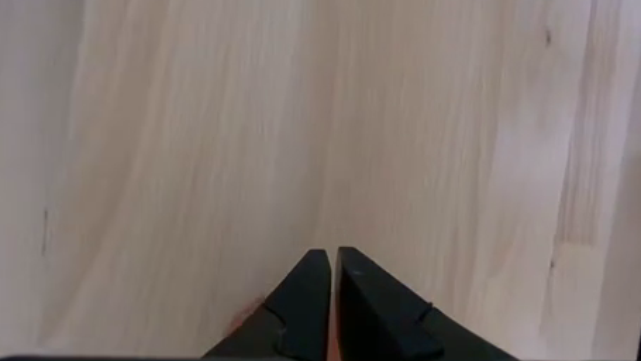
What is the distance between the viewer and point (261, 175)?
0.660 ft

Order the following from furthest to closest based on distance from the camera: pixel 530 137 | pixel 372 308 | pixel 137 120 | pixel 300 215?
pixel 530 137 > pixel 300 215 > pixel 137 120 > pixel 372 308

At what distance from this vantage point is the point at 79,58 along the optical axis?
0.21 meters

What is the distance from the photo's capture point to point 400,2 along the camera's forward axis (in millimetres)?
220

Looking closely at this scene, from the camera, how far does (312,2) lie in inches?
8.10

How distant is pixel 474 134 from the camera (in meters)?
0.24

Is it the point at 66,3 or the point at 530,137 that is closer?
the point at 66,3

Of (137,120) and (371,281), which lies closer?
(371,281)

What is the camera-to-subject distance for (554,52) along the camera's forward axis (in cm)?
30.2

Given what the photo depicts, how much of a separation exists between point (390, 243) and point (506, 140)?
11.9 cm

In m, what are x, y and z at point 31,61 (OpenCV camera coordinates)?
(-0.136, -0.056, 0.206)

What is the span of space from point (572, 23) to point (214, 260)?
273 millimetres

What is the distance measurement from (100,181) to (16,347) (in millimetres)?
104

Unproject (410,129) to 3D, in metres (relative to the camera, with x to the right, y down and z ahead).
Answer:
(0.043, -0.025, 0.226)

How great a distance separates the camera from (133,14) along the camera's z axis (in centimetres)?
18.1

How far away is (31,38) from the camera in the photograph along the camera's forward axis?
0.676 feet

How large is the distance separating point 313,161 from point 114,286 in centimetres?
10.1

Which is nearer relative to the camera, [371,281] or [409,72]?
[371,281]

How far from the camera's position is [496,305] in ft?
0.97

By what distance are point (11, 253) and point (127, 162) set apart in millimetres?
83

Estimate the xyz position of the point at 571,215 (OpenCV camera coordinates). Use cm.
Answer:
(16.7, 2.3, 31.3)

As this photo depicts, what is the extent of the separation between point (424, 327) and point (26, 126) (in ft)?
0.70

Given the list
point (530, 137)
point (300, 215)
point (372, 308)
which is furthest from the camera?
point (530, 137)
